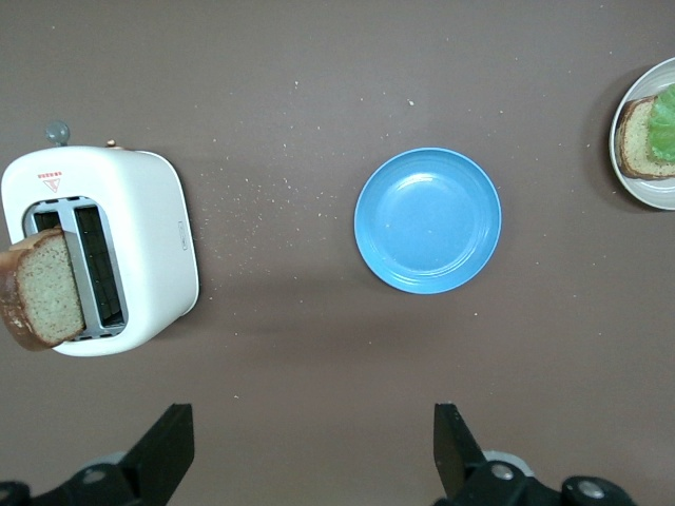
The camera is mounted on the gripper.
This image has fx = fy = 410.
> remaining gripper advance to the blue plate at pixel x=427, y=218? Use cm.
41cm.
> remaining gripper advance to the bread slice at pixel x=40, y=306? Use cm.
21cm.
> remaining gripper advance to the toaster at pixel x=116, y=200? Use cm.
25cm.
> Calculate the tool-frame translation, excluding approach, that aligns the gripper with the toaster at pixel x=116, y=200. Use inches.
9in left; 4in up.
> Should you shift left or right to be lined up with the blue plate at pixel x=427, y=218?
Right.
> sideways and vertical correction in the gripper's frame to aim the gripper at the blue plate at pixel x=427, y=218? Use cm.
13cm right; 8cm up.
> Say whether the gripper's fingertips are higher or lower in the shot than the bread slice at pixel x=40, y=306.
Lower.
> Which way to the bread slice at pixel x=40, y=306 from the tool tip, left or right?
Left.
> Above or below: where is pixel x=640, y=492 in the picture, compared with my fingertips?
Below.
